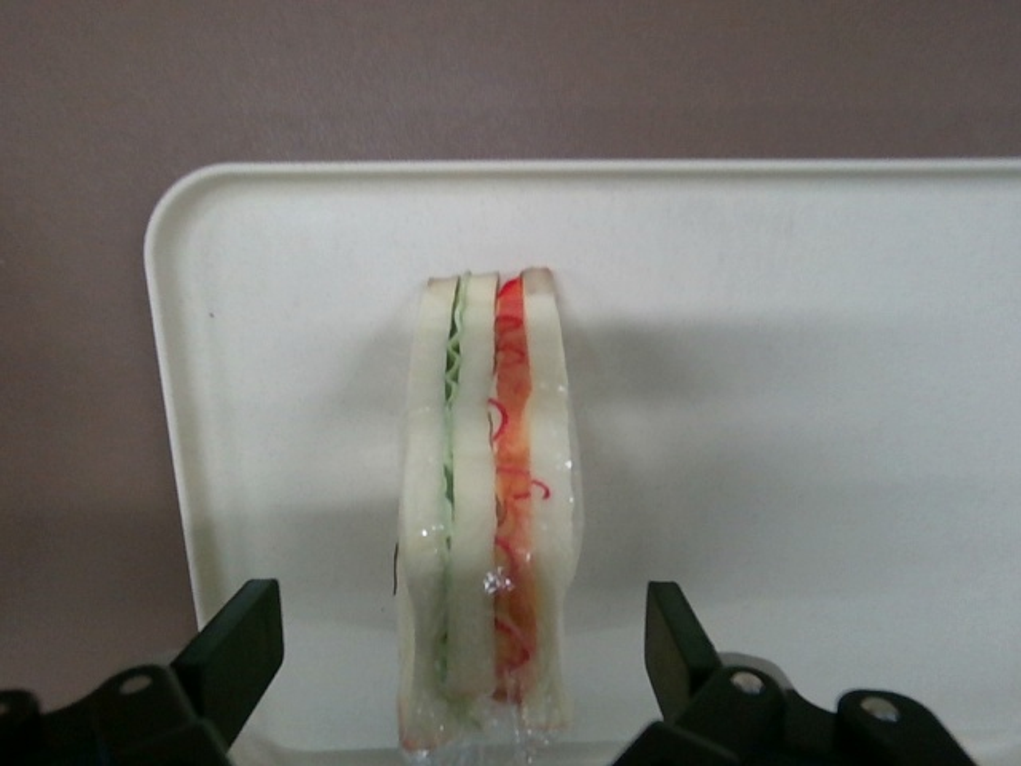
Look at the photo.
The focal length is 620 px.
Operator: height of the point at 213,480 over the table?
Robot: Approx. 0.0 cm.
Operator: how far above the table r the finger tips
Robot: Approx. 8.8 cm.
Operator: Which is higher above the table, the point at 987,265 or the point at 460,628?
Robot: The point at 460,628.
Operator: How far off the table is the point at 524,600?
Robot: Approx. 9.2 cm.
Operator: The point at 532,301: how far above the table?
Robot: Approx. 1.6 cm.
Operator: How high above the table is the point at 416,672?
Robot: Approx. 10.1 cm.
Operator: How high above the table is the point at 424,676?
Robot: Approx. 10.1 cm.
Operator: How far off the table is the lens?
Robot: Approx. 23.5 cm.
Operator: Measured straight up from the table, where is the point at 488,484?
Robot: Approx. 7.4 cm.
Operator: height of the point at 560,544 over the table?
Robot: Approx. 8.4 cm.
